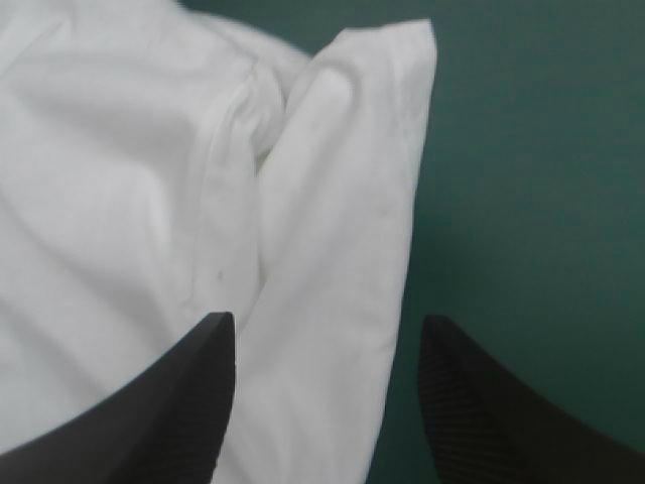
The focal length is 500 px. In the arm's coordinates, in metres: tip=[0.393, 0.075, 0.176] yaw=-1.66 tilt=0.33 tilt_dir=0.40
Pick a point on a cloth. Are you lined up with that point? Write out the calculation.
Cloth: at (196, 166)
Going straight down, the gripper lands at: (357, 280)
Error right in the picture ≈ -0.069 m
Error up in the picture ≈ 0.046 m
Picture right, in the arm's axes = (cos(yaw), sin(yaw)) = (cos(-1.66), sin(-1.66)) = (-0.089, -0.996)
Picture up, in the arm's axes = (-sin(yaw), cos(yaw)) = (0.996, -0.089)
Move = error right * picture right + error up * picture up = -0.069 * (-0.089, -0.996) + 0.046 * (0.996, -0.089) = (0.052, 0.065) m
New position = tip + move = (0.393, 0.075) + (0.052, 0.065) = (0.445, 0.140) m
Length of the move = sqrt(0.052^2 + 0.065^2) = 0.083 m
Lined up (within 0.02 m)? 0.083 >= 0.02, so no
